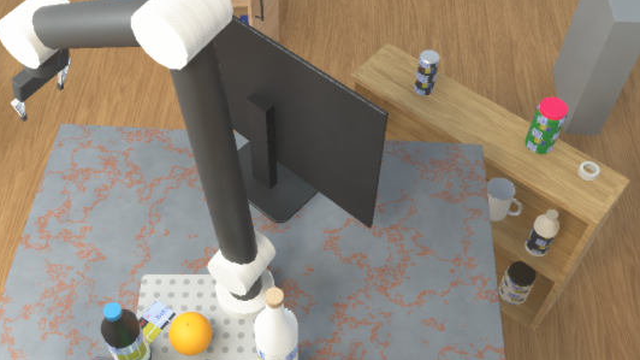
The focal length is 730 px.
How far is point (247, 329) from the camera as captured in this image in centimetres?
147.8

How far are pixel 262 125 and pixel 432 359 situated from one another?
57.1 cm

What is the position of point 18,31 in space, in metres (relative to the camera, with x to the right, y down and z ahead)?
(-0.470, -0.231, 1.107)

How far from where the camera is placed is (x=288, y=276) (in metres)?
1.551

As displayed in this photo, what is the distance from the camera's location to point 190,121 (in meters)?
1.059

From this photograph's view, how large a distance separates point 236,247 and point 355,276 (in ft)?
1.115

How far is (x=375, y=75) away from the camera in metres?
2.117

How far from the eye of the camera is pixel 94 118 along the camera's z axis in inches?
111.20

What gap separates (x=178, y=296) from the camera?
1.516m

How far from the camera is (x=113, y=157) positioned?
1726mm

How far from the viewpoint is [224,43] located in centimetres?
144.4

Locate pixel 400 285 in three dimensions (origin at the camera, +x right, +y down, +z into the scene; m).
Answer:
(0.166, 0.220, 1.545)
